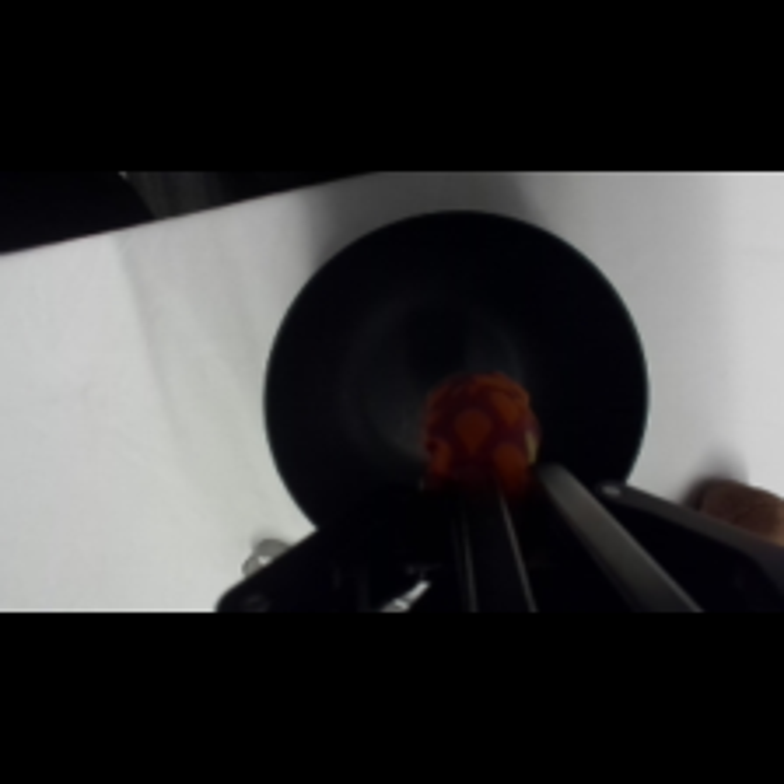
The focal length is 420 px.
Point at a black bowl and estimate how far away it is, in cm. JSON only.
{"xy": [411, 306], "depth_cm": 24.3}
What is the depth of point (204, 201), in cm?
107.8
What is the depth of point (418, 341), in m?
0.25
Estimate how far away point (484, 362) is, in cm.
24.9
